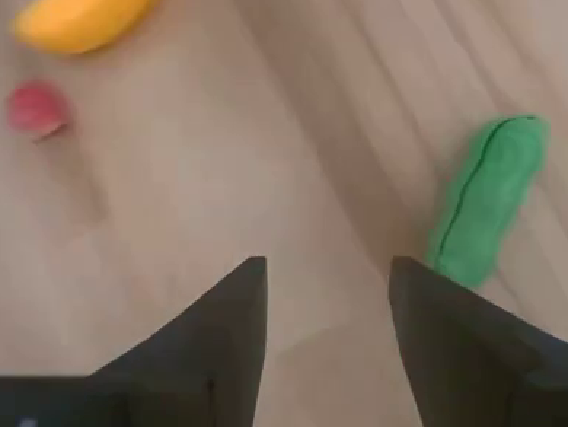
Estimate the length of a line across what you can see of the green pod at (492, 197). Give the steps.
True span: about 3.0 cm
Edges: (453, 179), (518, 209)
Span in pixels = sqrt((518 - 453)^2 + (209 - 179)^2) = 72 px
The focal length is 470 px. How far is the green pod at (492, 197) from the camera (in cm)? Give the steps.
Depth = focal length * true span / span in pixels = 470 * 3.0 / 72 = 19.6 cm
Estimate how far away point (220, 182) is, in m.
0.245
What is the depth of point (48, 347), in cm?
25.6
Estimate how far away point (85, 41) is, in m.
0.236
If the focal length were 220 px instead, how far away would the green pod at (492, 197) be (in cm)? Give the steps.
Depth = focal length * true span / span in pixels = 220 * 3.0 / 72 = 9.2 cm
